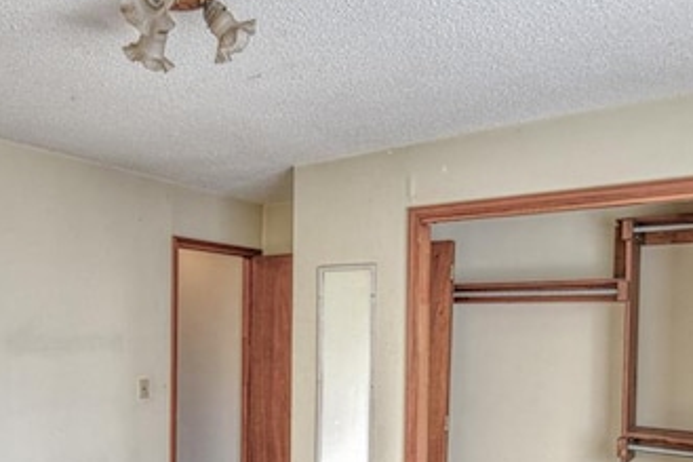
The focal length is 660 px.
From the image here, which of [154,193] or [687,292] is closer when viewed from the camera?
[687,292]

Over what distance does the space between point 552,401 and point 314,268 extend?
148 cm

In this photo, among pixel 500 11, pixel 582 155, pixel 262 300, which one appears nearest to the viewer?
pixel 500 11

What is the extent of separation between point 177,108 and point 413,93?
0.95 m

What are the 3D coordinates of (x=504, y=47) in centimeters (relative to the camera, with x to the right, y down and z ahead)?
(49, -57, 226)

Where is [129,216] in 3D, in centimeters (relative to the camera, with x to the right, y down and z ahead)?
(-128, -8, 377)

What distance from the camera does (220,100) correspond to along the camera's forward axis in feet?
8.69

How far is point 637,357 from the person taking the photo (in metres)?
3.43

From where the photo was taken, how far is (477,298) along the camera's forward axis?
3857 mm

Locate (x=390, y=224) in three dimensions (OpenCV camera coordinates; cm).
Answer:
(21, -2, 340)

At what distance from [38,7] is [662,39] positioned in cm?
186

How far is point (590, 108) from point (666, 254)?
98 centimetres

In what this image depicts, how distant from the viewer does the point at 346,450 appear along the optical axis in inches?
134

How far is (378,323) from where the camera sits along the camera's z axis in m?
3.37

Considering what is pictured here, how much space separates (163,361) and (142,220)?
881 millimetres

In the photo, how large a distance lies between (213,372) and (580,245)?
2728mm

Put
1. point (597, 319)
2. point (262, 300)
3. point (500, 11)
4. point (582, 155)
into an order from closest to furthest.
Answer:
1. point (500, 11)
2. point (582, 155)
3. point (597, 319)
4. point (262, 300)

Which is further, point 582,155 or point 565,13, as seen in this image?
point 582,155

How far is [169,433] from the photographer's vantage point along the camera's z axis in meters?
3.90

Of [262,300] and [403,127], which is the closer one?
[403,127]

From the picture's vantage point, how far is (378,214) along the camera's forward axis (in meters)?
3.44

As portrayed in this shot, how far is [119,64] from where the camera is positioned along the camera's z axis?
2.27m

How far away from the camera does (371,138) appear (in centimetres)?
324
